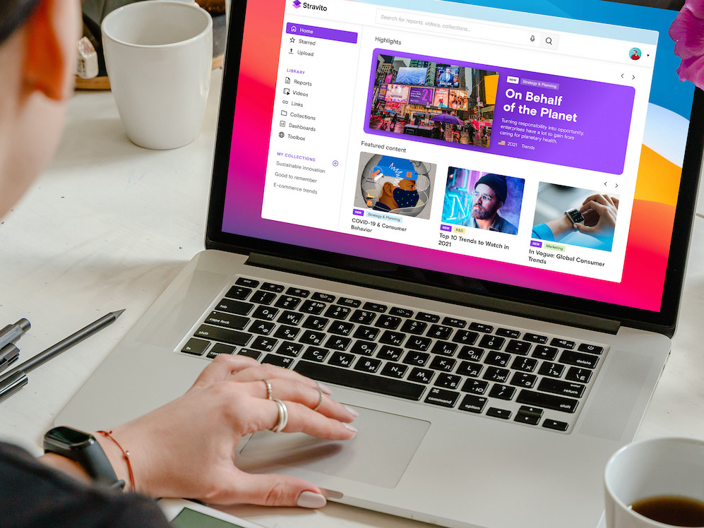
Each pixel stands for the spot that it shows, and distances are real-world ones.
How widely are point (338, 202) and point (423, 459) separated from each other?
0.85 feet

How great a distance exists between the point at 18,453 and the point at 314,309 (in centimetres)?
48

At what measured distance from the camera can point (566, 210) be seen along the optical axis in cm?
87

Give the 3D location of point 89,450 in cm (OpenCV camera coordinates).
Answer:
(-17, 12, 71)

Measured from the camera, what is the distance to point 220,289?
940mm

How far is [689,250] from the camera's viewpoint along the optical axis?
3.02 ft

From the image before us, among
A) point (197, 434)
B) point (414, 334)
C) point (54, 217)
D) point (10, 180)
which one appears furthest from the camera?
point (54, 217)

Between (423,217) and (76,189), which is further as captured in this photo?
(76,189)

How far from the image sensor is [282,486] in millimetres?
735

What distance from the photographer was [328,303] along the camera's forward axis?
0.91 m

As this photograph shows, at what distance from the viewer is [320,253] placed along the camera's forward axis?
94cm

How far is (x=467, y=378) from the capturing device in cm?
83

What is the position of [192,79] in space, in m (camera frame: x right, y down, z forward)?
(-0.17, -0.20, 1.14)

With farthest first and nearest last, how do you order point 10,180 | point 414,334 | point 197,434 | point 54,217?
point 54,217, point 414,334, point 197,434, point 10,180

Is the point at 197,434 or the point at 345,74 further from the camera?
the point at 345,74

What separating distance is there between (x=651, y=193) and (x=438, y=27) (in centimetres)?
22

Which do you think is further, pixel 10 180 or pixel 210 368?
pixel 210 368

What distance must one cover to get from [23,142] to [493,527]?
39 centimetres

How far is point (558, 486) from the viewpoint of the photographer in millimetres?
738

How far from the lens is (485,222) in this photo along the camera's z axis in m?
0.89

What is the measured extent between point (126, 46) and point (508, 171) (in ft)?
1.46

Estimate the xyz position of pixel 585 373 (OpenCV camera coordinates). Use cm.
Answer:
(18, 9, 83)

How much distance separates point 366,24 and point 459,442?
36cm
